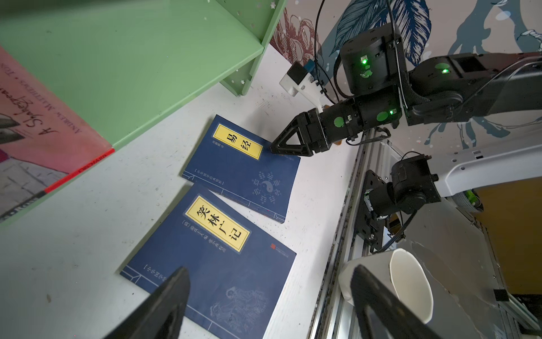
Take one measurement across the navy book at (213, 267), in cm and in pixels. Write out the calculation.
Real size ≈ 18.5 cm
Edge pixels: (158, 227), (273, 311)
Apparent size = √((273 - 158)² + (311 - 227)²) = 142 px
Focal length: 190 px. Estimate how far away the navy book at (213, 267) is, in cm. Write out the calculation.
Depth = focal length × real size / apparent size = 190 × 18.5 / 142 = 24.8 cm
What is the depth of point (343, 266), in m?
0.353
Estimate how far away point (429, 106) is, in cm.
23.7
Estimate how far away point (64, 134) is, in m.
0.141
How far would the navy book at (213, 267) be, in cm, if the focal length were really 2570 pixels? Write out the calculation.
Depth = focal length × real size / apparent size = 2570 × 18.5 / 142 = 334.8 cm
